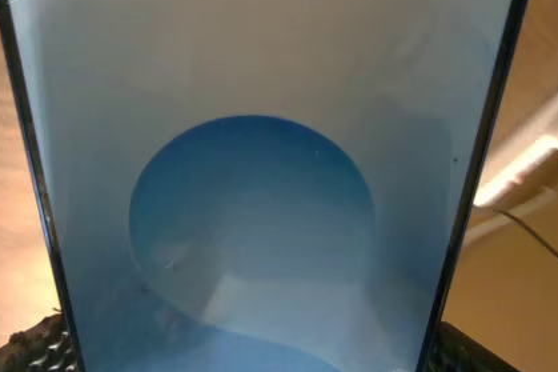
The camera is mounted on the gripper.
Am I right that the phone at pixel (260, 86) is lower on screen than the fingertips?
no
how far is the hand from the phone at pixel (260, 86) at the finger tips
2.2 in
